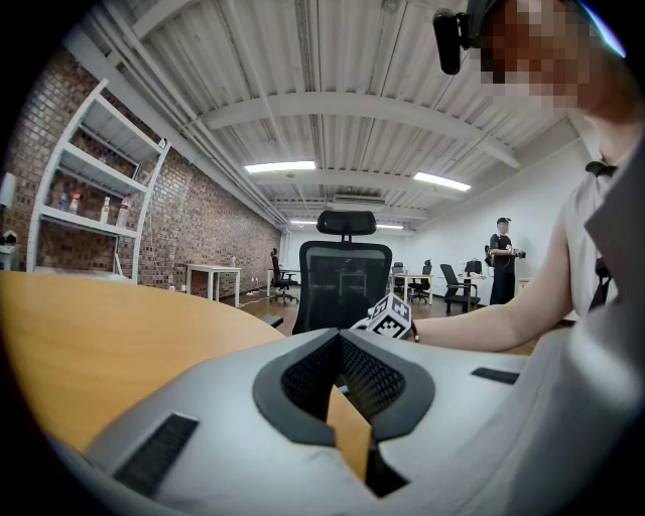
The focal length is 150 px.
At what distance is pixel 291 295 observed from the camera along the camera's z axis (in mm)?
3409

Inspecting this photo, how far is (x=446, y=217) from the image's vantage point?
3.644 meters

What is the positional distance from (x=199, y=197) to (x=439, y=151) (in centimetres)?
413.5

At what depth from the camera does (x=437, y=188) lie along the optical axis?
9.760 ft

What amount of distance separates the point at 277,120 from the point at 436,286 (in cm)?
510.6

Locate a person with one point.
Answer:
(501, 260)

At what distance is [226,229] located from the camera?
2702mm

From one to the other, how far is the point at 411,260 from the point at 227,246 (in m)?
5.226

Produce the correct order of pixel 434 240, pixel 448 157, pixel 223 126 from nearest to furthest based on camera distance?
1. pixel 223 126
2. pixel 448 157
3. pixel 434 240

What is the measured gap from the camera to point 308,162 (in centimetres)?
199.6

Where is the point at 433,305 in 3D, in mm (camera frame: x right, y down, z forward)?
(2249, 1184, 2949)

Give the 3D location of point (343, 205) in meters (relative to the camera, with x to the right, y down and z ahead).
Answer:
(0.287, -1.338, 4.145)

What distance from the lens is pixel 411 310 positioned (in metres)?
2.676

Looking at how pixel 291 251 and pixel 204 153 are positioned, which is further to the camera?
pixel 291 251

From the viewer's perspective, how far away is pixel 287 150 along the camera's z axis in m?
2.337

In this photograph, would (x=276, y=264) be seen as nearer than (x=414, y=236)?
Yes

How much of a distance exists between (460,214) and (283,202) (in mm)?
4902

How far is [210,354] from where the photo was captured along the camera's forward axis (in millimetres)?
145
